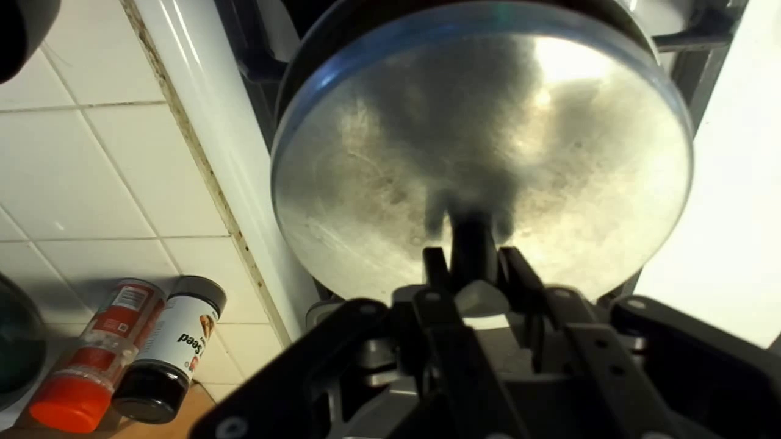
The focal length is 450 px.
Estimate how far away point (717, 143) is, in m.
0.272
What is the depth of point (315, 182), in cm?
16.3
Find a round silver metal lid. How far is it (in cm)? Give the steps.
Pixel: (482, 158)
Edges: (271, 150), (692, 150)
Size in pixels = 692 - 271 = 421 px
Physical size ≈ 13.9 cm
Depth = focal length · physical size / size in pixels = 450 · 13.9 / 421 = 14.9 cm
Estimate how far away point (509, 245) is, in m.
0.175
